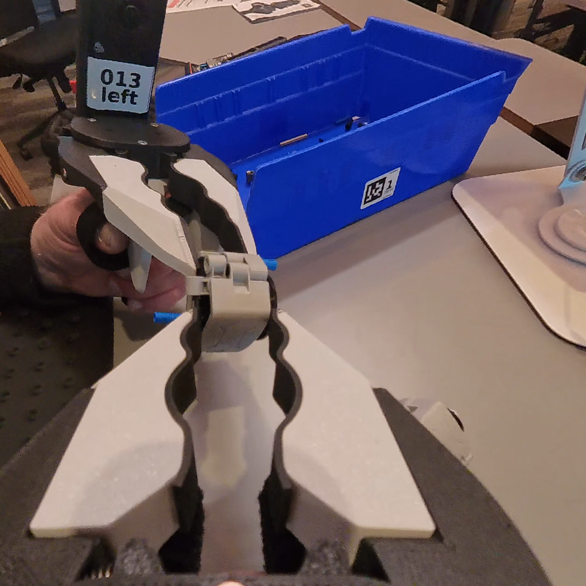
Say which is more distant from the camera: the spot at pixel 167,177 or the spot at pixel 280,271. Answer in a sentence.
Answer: That would be the spot at pixel 280,271.
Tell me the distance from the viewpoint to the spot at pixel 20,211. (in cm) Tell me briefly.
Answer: Around 29.6 cm.
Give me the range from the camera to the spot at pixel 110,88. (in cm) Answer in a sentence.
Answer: It's about 23.7 cm away.
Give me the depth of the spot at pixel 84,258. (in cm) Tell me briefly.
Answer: 25.3 cm.
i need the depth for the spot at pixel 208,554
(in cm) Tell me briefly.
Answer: Looks like 19.2 cm.
